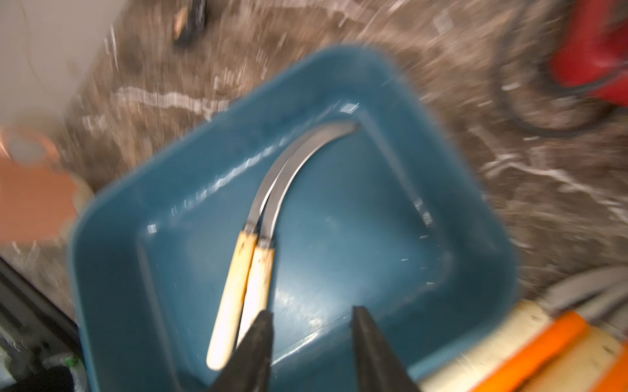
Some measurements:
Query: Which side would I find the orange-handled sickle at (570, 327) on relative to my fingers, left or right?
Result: right
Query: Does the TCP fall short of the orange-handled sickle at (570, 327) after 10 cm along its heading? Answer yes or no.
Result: no
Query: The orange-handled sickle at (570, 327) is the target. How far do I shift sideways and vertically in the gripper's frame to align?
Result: 21.8 cm to the right and 9.0 cm down
